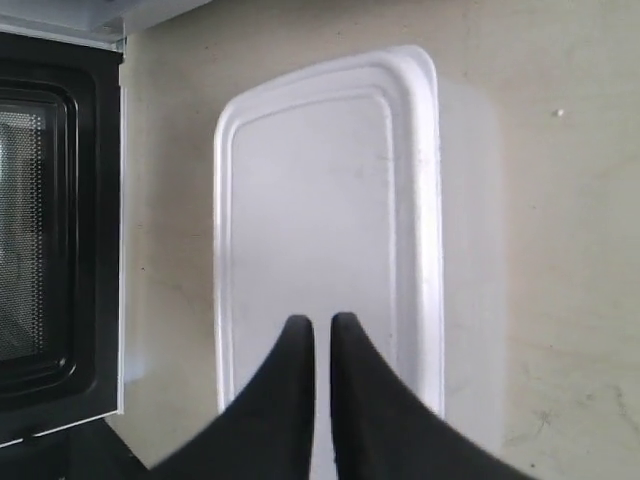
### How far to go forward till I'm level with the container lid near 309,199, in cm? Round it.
Roughly 10cm.

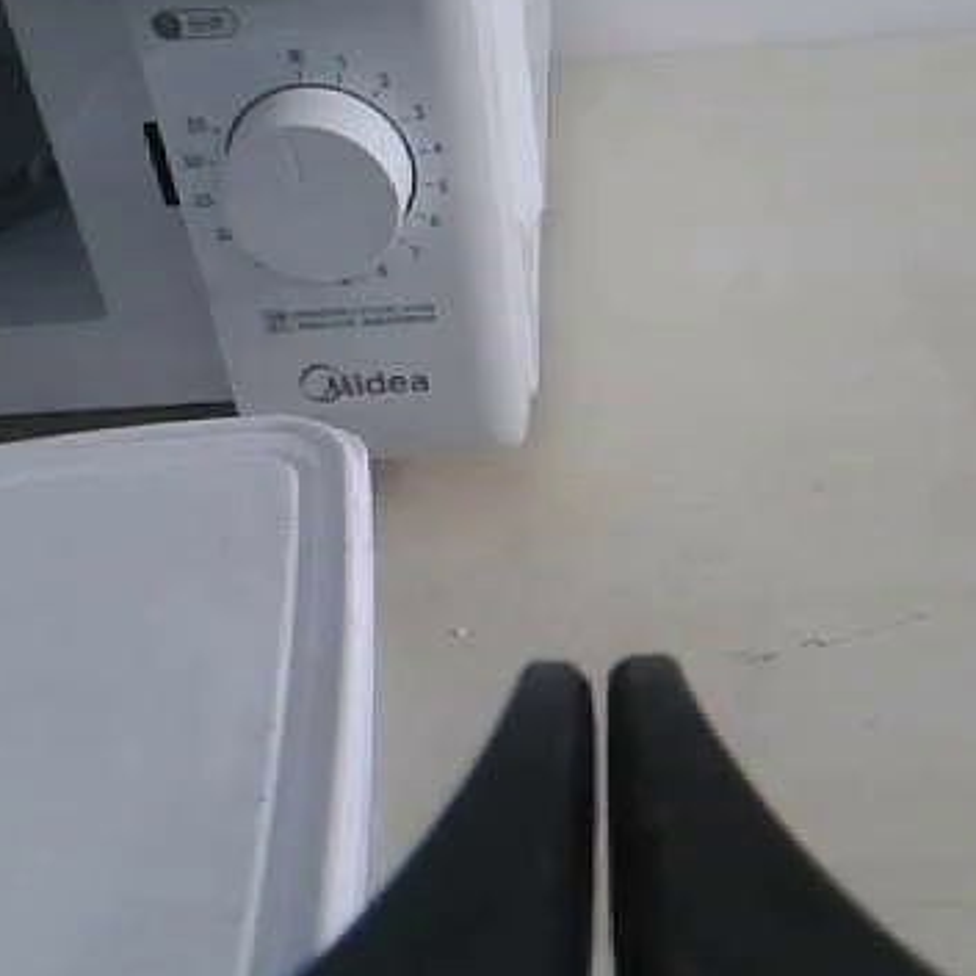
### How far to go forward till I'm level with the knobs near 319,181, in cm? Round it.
Roughly 22cm.

